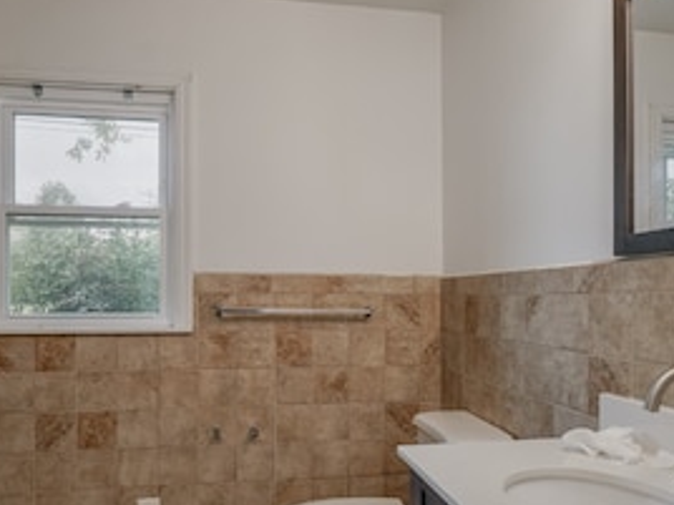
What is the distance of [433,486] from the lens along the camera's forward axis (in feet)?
3.40

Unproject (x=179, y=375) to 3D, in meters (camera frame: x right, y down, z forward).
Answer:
(-0.59, 0.48, 2.16)

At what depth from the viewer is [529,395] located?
1.69m

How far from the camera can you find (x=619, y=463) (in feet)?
3.79

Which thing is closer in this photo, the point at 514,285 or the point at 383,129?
the point at 514,285

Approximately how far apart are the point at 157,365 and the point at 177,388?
0.37 feet

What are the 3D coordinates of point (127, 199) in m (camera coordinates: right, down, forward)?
(-0.82, -0.19, 2.30)

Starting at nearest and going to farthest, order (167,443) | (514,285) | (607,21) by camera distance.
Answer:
(607,21)
(514,285)
(167,443)

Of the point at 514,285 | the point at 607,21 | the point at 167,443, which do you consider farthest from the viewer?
the point at 167,443

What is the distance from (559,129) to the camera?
161 cm

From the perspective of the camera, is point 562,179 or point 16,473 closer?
point 562,179

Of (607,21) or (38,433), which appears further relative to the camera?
(38,433)

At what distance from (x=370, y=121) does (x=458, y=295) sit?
0.78 m

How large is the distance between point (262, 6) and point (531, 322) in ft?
5.16

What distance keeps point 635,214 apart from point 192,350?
5.08 ft

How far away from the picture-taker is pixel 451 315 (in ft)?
7.45

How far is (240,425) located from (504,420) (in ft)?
3.19

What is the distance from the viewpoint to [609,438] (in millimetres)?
1209

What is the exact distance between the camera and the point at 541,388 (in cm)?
163

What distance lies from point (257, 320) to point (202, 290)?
0.78 ft

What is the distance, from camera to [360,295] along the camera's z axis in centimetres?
232

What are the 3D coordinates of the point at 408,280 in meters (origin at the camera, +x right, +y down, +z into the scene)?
(0.29, 0.13, 2.37)

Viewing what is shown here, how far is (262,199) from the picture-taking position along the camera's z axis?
2295 millimetres
